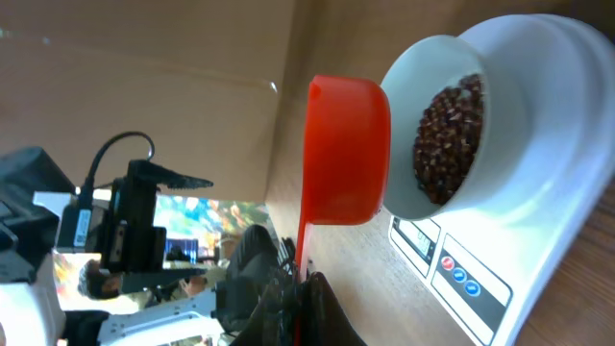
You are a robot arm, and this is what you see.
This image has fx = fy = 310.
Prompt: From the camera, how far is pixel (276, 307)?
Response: 0.069 m

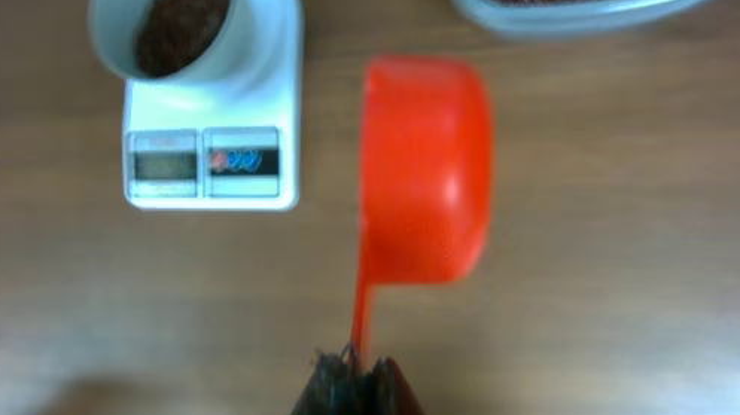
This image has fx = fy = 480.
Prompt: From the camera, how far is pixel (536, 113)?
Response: 0.350 m

